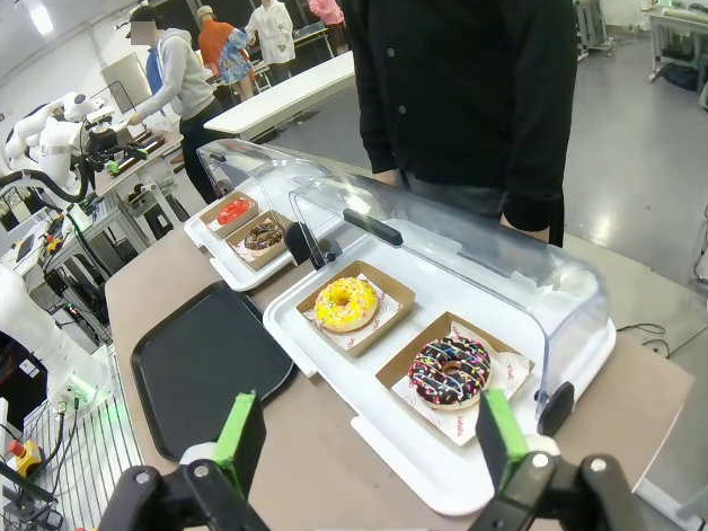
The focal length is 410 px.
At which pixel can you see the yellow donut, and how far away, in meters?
[346,304], 0.582 meters

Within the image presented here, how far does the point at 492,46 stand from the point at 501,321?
13.76 inches

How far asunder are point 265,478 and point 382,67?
1.968 ft

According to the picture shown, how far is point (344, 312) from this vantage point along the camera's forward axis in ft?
1.827

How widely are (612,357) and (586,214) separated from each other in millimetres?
1470

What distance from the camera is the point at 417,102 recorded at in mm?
568

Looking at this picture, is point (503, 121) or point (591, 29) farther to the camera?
point (591, 29)

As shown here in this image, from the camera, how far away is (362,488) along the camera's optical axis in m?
0.394

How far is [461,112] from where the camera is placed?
0.536 m

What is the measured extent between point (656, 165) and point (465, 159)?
1.760 m

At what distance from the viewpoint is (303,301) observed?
0.632m

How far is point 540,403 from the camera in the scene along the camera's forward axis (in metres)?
0.339

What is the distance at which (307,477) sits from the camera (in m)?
0.431

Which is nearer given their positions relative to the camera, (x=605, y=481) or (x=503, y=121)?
(x=605, y=481)

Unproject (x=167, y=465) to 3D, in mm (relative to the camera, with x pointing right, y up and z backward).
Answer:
(-275, -293, -514)

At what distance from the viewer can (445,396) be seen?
1.334ft

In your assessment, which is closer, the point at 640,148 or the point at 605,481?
the point at 605,481

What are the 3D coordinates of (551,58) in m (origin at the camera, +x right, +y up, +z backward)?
(0.233, 0.245, -0.403)
